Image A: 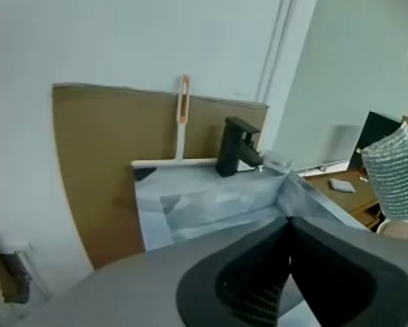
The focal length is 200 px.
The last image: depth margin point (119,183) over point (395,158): 506 mm
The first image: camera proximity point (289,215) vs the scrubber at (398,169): the scrubber at (398,169)
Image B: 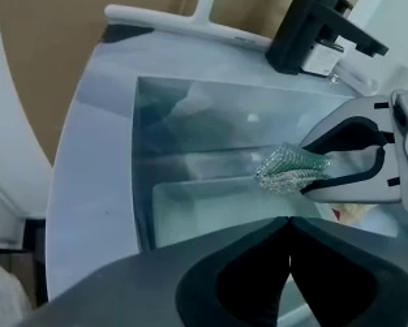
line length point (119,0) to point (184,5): 93 mm
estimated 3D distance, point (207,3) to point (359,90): 328 mm
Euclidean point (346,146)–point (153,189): 237 mm
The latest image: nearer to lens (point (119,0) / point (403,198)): point (403,198)
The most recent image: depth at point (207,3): 210 mm
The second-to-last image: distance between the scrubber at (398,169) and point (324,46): 1015 mm
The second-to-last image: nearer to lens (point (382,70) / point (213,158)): point (213,158)
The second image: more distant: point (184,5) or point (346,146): point (184,5)
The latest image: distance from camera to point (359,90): 288 mm
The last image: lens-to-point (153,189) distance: 264 mm
